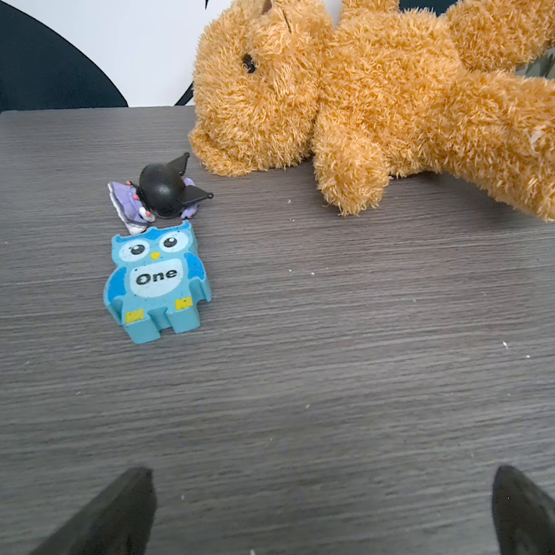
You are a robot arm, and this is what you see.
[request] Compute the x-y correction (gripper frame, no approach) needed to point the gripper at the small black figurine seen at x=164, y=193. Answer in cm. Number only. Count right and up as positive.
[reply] [-10.0, 3.6]
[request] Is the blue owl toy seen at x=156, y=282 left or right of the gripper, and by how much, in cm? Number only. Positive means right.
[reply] -8.5
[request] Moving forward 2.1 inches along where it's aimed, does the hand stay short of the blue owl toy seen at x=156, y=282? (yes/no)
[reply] yes
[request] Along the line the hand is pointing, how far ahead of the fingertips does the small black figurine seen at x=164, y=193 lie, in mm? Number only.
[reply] 174
